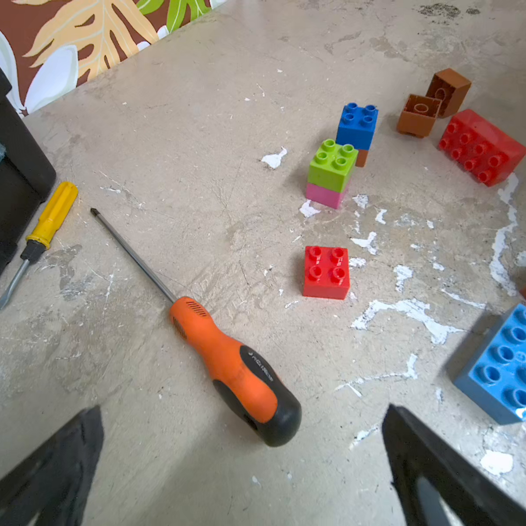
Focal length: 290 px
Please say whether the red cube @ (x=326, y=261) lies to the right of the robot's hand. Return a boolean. true
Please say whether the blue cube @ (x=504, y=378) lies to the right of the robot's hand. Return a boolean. true
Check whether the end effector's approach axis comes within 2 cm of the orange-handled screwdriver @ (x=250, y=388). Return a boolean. false
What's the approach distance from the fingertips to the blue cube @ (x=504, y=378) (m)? roughly 0.059 m
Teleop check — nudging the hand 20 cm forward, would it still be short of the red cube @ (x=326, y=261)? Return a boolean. false
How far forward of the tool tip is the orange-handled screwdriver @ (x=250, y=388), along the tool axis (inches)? roughly 2.1 in
